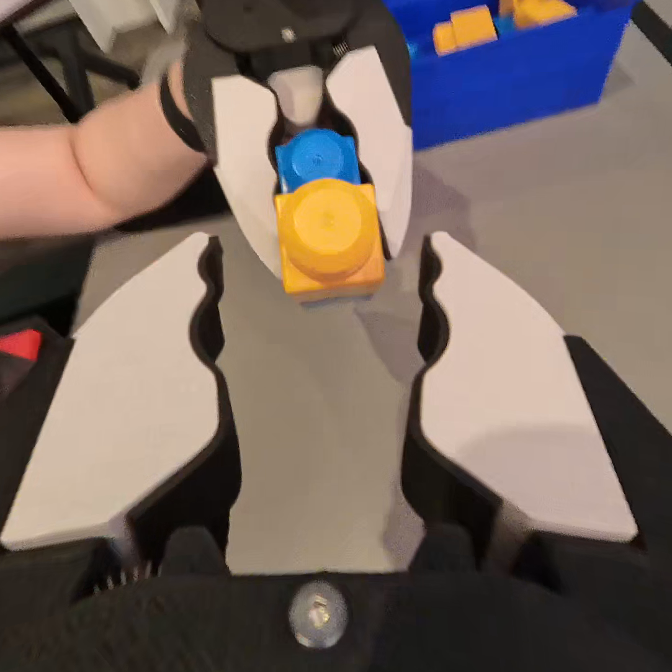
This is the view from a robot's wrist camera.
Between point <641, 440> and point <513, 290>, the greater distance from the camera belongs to point <513, 290>.
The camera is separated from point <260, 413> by 37.0 cm.
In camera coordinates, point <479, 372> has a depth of 8.7 cm.
